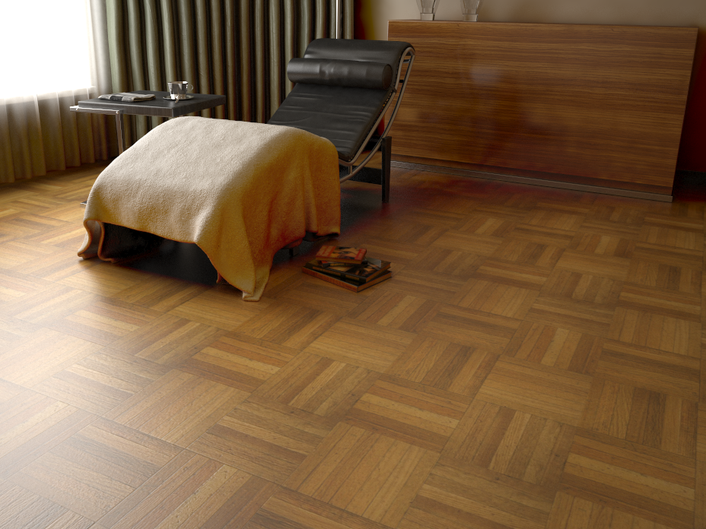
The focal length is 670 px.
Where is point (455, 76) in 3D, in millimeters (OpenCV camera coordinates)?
(598, -1099, 3853)

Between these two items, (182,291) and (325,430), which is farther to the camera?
(182,291)

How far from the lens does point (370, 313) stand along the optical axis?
224 centimetres

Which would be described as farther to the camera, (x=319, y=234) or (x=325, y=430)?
(x=319, y=234)

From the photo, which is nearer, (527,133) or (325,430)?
(325,430)

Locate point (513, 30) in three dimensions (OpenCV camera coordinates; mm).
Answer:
(885, -1295, 3622)

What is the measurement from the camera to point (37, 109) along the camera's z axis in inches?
142

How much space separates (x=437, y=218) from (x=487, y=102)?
100 cm

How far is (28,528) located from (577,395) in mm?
1311

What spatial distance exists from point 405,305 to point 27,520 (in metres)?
1.30

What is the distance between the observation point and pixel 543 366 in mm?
1936

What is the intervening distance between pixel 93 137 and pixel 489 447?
3328mm

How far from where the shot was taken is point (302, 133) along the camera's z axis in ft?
8.66

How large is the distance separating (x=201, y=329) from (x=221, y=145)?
2.47ft

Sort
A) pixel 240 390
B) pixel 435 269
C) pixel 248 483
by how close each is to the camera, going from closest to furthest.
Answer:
1. pixel 248 483
2. pixel 240 390
3. pixel 435 269

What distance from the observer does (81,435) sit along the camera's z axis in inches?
63.2

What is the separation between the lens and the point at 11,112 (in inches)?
138

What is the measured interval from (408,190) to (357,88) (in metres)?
0.64

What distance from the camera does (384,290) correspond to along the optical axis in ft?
7.93

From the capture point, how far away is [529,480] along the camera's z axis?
4.88 ft

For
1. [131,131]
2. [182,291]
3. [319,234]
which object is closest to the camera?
[182,291]

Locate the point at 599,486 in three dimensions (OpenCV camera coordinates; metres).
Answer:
(0.52, 0.47, 1.47)

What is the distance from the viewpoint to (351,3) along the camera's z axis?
4.22 metres
